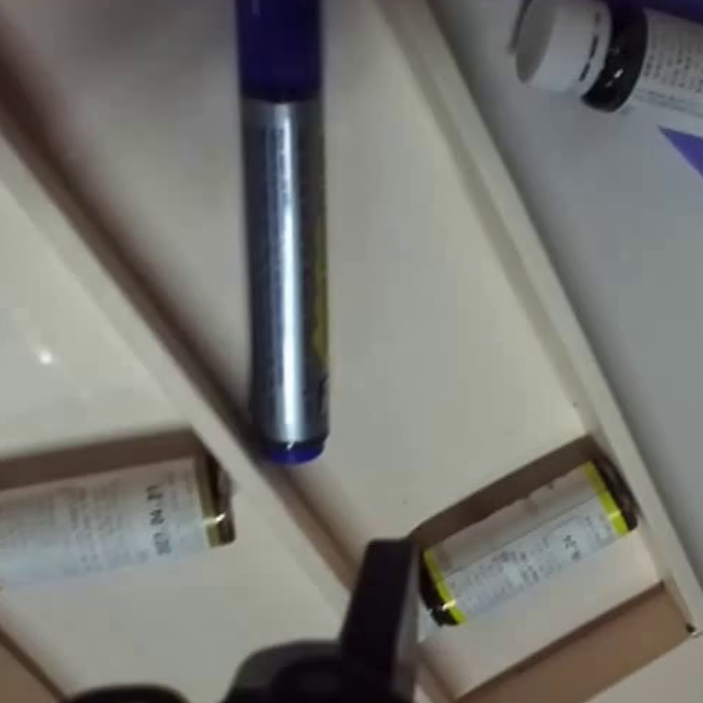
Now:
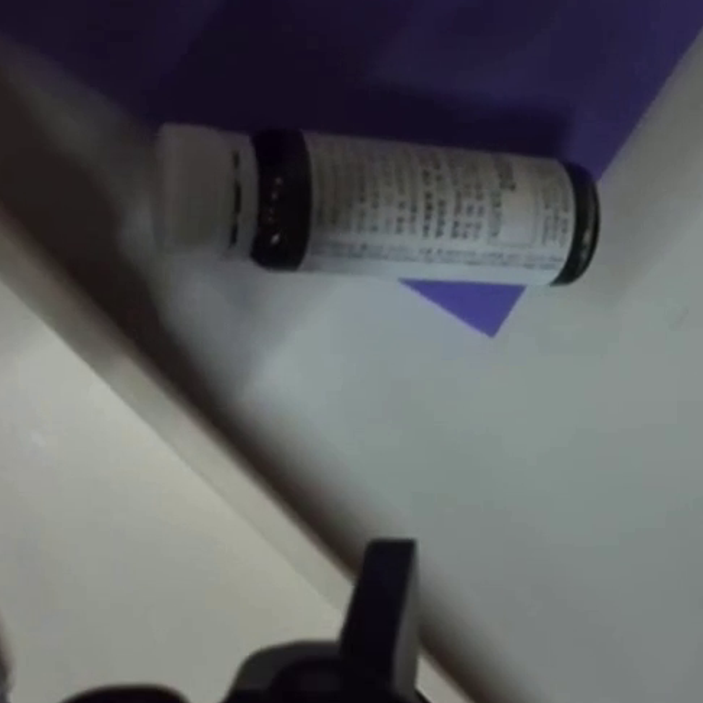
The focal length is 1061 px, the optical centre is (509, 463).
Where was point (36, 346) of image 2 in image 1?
[412, 142]
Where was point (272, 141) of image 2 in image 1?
[623, 10]
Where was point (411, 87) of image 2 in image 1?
out of view
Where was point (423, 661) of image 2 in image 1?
[625, 456]
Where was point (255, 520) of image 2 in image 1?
[529, 311]
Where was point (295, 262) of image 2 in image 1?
[618, 103]
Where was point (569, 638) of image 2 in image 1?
out of view
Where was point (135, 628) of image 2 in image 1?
[420, 384]
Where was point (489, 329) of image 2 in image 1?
out of view
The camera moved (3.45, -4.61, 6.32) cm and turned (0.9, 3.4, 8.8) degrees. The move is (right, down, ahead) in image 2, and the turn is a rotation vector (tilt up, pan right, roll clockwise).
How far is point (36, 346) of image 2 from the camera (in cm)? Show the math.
Match in image 1: (412, 142)
Lens distortion: small
Without the rotation = (412, 142) rotated by (-0.9, -3.4, -8.8) degrees = (302, 181)
Shift in x = 302 - 36 = 266 px
Pixels from centre = 302 - 509 = -207 px
Depth = (focal length * move right - pixels from centre * move ahead) / shift = (1061 * 3.45 - (-207) * 6.32) / 266 = (3660.45 - (-1308.24)) / 266 = 4968.69 / 266 = 18.7 cm
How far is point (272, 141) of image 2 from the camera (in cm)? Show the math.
Match in image 1: (623, 10)
Lens distortion: small
Without the rotation = (623, 10) rotated by (-0.9, -3.4, -8.8) degrees = (491, 24)
Shift in x = 491 - 272 = 219 px
Pixels from centre = 491 - 509 = -18 px
Depth = (focal length * move right - pixels from centre * move ahead) / shift = (1061 * 3.45 - (-18) * 6.32) / 219 = (3660.45 - (-113.76)) / 219 = 3774.21 / 219 = 17.2 cm
